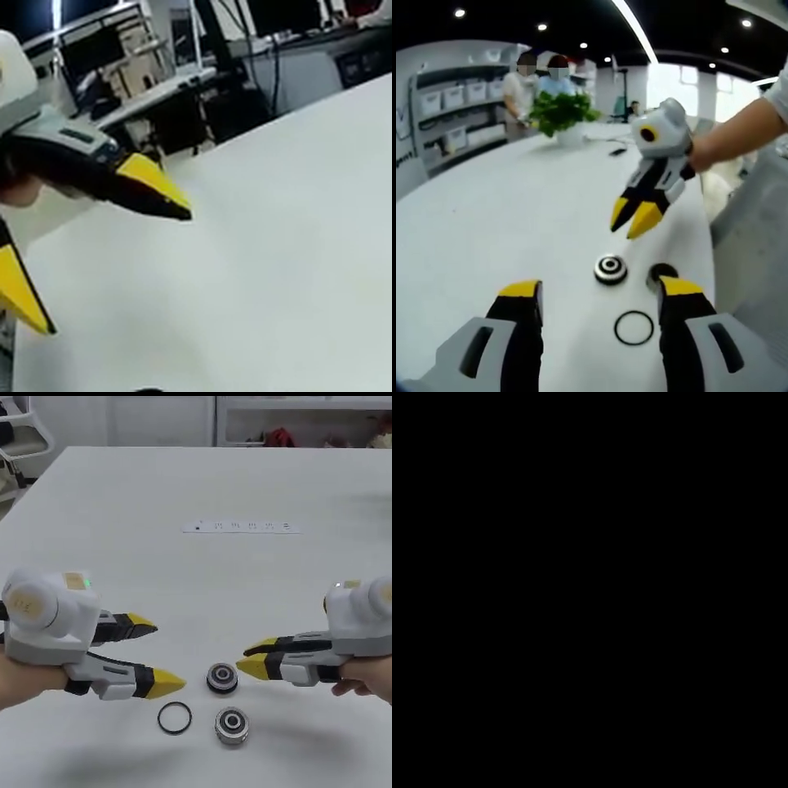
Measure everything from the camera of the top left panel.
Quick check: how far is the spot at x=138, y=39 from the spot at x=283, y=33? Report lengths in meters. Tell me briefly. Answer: Around 2.39 m, point to point.
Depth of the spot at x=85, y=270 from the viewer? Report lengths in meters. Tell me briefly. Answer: 0.42 m or so.
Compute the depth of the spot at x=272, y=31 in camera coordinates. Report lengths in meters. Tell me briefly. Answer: About 2.39 m from the camera.
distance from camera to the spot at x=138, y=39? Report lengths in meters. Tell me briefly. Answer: About 4.34 m.
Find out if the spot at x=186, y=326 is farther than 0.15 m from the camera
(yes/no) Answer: yes
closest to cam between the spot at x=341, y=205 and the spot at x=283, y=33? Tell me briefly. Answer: the spot at x=341, y=205
